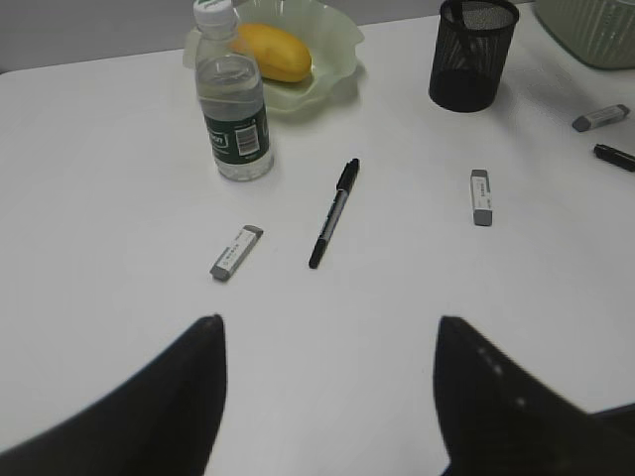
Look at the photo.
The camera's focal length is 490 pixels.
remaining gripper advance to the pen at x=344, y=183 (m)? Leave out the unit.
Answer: 0.358
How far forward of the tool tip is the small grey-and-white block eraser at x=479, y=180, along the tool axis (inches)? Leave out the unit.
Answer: 14.0
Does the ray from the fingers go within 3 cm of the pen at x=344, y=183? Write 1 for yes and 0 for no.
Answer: 0
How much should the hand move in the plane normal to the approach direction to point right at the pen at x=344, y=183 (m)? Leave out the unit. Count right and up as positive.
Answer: [0.022, -0.066]
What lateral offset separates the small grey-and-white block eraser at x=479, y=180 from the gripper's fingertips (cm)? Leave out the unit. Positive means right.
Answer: 15.2
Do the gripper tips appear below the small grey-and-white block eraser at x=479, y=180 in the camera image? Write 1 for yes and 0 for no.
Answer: 1
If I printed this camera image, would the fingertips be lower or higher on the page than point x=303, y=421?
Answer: higher
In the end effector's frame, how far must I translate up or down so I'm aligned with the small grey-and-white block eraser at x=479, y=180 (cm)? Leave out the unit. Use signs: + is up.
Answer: -6.2
